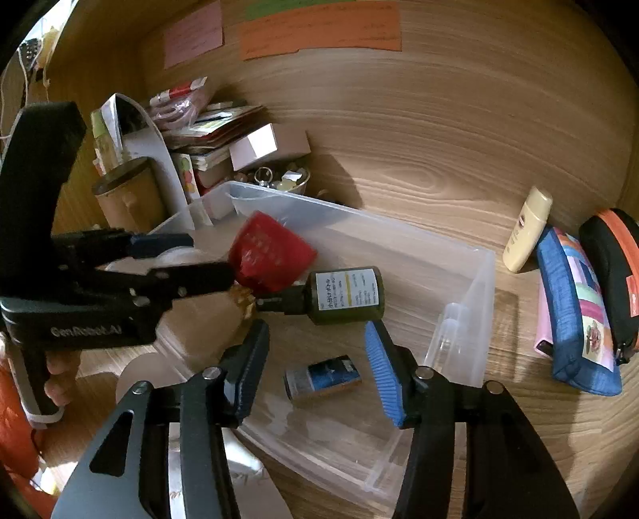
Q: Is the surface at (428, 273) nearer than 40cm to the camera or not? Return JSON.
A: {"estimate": true}
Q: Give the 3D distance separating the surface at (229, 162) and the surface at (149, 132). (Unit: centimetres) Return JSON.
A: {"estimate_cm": 11.4}
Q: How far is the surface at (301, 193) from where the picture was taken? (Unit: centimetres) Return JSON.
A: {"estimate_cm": 27.9}
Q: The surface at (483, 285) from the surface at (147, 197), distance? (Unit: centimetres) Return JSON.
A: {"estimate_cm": 35.1}
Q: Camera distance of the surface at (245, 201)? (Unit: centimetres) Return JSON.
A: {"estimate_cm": 25.4}
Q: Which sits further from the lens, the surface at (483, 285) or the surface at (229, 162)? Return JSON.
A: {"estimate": "surface at (229, 162)"}
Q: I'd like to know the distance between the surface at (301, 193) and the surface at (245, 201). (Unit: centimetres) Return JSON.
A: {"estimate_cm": 6.6}
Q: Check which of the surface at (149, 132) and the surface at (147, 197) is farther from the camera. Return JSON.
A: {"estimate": "surface at (147, 197)"}
